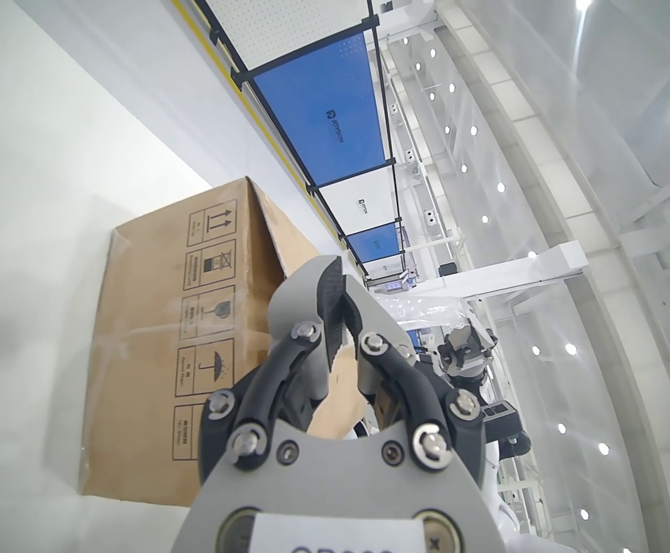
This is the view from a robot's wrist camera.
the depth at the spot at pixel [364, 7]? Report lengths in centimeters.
The camera is 164.5cm from the spot at pixel [364, 7].
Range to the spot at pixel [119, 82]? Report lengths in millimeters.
Depth: 956mm.
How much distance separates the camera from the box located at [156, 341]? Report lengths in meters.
0.182m from the camera.
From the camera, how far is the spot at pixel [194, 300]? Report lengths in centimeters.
About 18.3cm.
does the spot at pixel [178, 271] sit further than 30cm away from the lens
No.
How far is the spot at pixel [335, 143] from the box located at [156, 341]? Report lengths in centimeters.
~299.7cm
